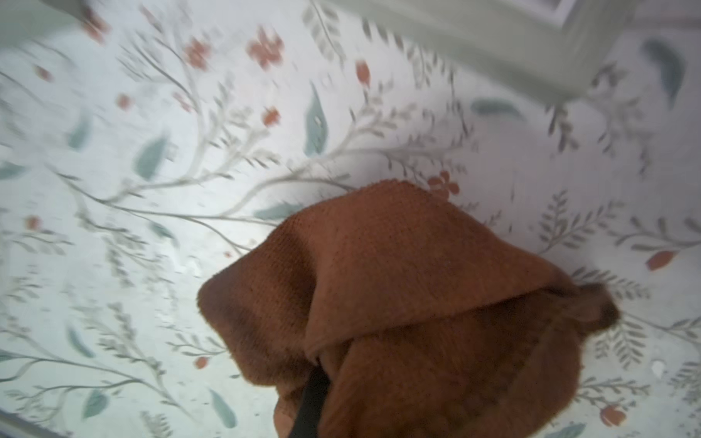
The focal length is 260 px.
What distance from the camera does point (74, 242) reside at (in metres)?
0.16

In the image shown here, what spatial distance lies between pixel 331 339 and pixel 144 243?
14.6cm

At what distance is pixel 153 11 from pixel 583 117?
208mm

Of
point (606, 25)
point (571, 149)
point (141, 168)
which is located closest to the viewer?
point (606, 25)

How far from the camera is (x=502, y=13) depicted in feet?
0.31

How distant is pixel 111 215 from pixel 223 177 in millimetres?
77

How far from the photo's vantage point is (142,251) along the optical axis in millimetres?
154

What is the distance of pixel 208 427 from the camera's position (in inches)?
6.89

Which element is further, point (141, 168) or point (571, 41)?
point (141, 168)

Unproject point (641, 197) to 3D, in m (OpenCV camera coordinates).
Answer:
(0.130, -0.009, 0.116)

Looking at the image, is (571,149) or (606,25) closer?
(606,25)

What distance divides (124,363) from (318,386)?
7.09 inches

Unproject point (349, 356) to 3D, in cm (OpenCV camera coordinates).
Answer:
(0.0, 3.2, 6.6)

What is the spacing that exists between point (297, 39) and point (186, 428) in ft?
0.77

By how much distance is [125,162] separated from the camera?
0.14 metres

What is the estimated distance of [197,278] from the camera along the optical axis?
0.15m

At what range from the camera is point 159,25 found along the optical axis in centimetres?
12.7

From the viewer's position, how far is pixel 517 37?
0.312 feet

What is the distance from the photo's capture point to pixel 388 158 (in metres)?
0.13

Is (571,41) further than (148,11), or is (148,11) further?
(148,11)

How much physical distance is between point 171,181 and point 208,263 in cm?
4.7

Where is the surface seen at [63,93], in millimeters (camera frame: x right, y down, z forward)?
(-160, -65, 140)

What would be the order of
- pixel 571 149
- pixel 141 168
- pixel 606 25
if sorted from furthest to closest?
pixel 141 168
pixel 571 149
pixel 606 25
